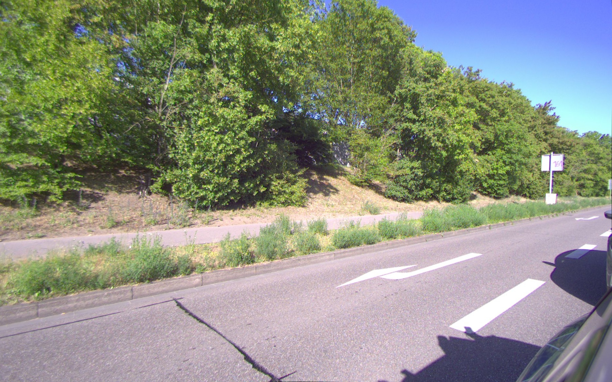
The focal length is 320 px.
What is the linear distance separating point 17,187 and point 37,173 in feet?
1.88

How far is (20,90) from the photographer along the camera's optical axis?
27.1 feet

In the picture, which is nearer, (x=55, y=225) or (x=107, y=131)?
(x=55, y=225)

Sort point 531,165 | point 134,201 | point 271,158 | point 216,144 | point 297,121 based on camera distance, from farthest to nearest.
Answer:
point 531,165 → point 297,121 → point 271,158 → point 216,144 → point 134,201

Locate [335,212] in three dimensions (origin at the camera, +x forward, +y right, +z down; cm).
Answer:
(1344, 142, 101)

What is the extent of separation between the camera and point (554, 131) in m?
40.5

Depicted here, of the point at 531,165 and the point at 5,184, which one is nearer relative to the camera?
the point at 5,184

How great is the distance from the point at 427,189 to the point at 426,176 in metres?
0.84

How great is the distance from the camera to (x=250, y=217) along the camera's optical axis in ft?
35.1

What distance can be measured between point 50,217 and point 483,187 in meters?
30.3

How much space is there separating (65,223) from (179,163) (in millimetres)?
3207

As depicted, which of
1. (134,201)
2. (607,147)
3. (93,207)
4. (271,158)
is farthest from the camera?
(607,147)

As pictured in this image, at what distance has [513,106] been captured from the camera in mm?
28394

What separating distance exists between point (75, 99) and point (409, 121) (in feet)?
48.1

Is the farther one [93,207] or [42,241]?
[93,207]

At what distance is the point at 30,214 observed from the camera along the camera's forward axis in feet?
25.4

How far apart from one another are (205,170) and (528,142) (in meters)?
29.7

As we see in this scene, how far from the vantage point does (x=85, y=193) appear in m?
9.41

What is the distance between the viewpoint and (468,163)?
20.5m

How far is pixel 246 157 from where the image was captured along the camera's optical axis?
11717 mm

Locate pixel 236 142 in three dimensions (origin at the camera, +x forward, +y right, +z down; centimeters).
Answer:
(1011, -208, -138)

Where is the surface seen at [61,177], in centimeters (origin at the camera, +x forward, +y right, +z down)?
(854, -650, -26)

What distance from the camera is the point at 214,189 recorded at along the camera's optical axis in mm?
10518
